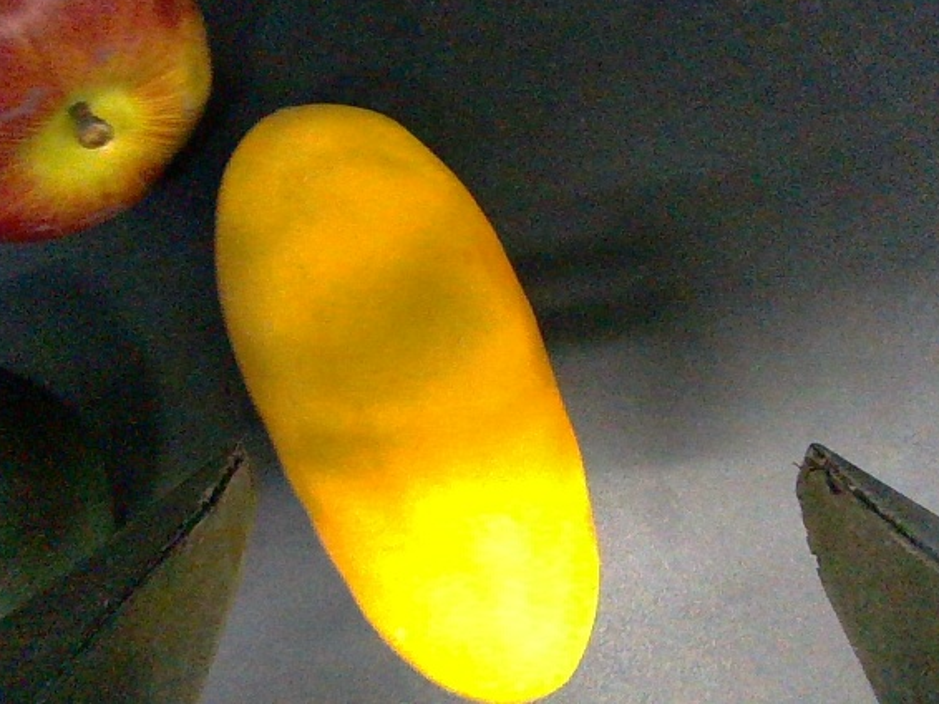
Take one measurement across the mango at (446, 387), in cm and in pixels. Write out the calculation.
Actual span ≈ 5.2 cm
Endpoints: (280, 462), (543, 344)
Span in pixels = sqrt((543 - 280)^2 + (462 - 344)^2) = 288 px
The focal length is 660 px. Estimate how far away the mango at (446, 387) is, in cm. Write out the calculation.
Distance = focal length * actual span / span in pixels = 660 * 5.2 / 288 = 11.9 cm
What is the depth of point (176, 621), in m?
0.078
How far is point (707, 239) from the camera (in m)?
0.153
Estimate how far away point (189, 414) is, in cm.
15.7
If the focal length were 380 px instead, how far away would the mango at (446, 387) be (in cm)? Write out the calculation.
Distance = focal length * actual span / span in pixels = 380 * 5.2 / 288 = 6.9 cm
